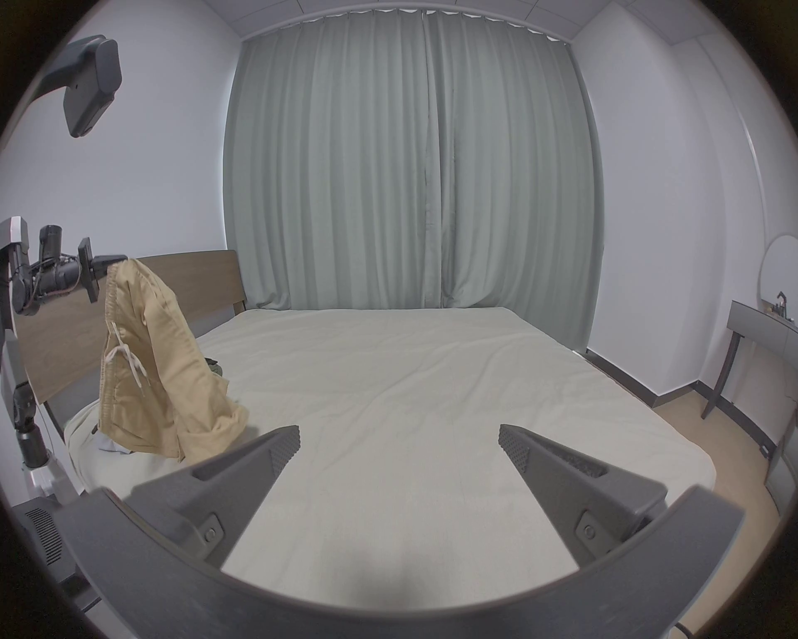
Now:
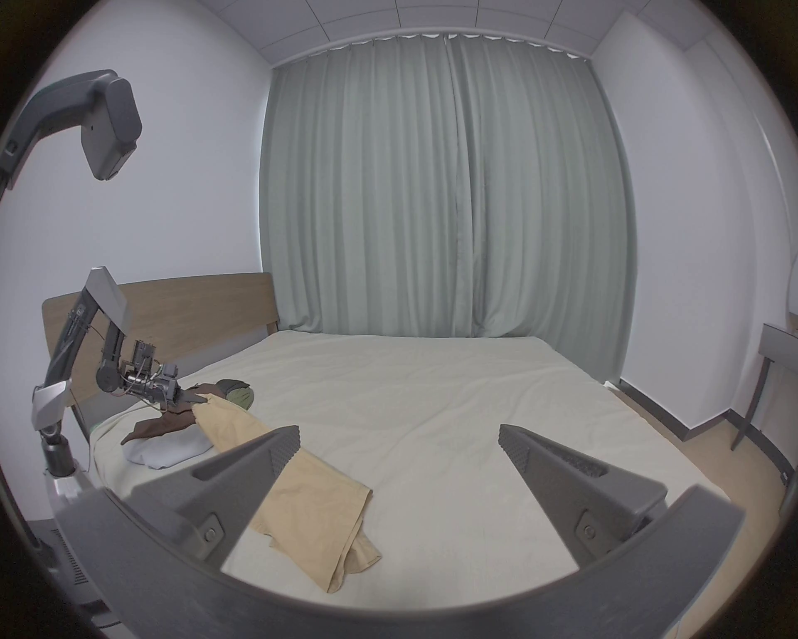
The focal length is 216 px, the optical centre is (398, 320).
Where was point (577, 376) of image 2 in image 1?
[544, 342]
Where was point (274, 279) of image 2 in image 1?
[239, 257]
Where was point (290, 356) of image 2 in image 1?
[258, 333]
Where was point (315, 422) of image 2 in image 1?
[284, 392]
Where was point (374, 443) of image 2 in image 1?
[345, 406]
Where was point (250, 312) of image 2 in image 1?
[216, 291]
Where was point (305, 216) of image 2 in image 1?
[270, 190]
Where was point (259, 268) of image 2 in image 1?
[224, 246]
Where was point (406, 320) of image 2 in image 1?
[375, 293]
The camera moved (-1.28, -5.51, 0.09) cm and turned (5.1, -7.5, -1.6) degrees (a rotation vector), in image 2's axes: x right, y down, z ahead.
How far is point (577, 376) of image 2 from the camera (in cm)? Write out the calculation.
In image 1: (544, 342)
Lens distortion: too large to triangulate
Depth ≈ 78.0 cm
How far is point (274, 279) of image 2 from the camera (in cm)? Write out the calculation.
In image 1: (239, 257)
Lens distortion: too large to triangulate
Depth ≈ 149.7 cm
